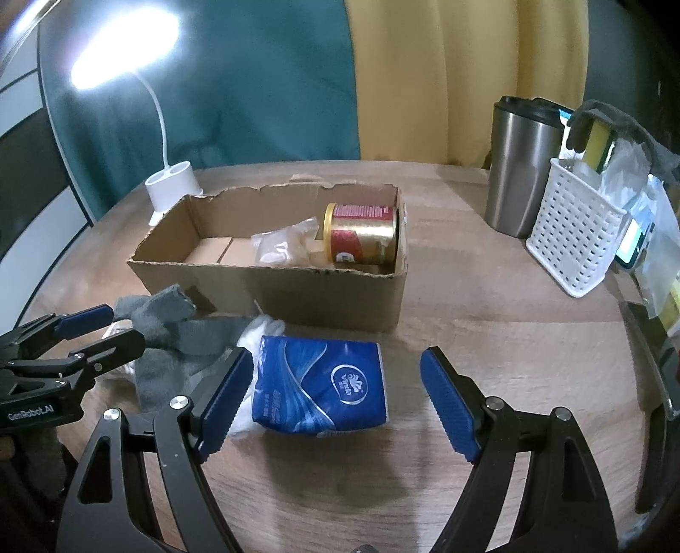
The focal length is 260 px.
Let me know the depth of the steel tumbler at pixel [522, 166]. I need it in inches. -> 8.3 inches
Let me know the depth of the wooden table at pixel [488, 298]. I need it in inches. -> 8.6 inches
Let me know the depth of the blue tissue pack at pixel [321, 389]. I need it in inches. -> 5.3 inches
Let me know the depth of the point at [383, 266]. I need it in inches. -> 9.3 inches
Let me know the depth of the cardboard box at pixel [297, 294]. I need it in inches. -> 7.2 inches
